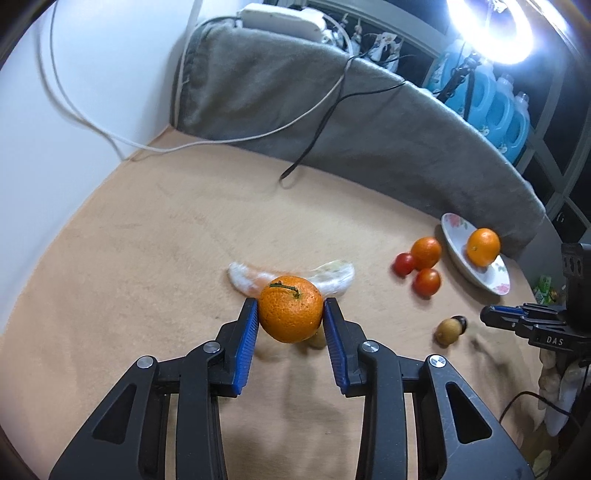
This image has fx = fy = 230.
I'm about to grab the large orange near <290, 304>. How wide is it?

~1.3 inches

